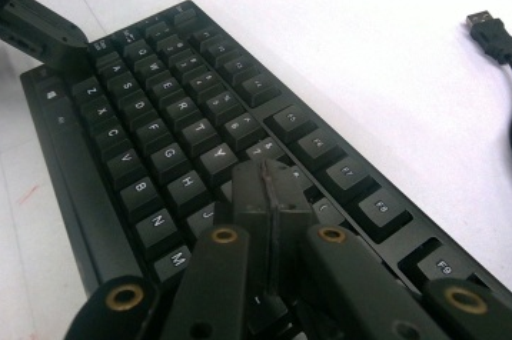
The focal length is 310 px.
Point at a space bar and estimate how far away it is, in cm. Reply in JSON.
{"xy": [112, 257], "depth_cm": 12.3}
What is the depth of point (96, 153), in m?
0.157
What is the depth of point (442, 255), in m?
0.109
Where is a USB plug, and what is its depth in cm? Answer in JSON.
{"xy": [489, 33], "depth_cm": 19.5}
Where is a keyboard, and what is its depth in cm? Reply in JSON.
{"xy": [179, 109], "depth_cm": 16.0}
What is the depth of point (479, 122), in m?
0.168
